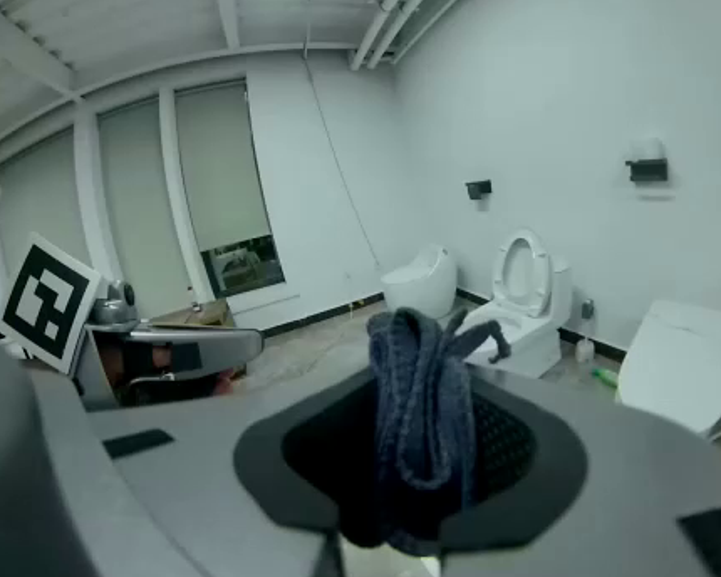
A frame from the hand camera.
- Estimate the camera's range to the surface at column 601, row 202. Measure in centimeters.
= 85
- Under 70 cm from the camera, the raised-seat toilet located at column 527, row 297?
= nope
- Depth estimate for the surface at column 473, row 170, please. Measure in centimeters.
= 165
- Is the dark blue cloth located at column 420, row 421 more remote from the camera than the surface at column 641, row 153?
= nope
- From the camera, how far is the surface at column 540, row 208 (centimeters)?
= 122
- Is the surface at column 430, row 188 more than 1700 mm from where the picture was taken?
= yep
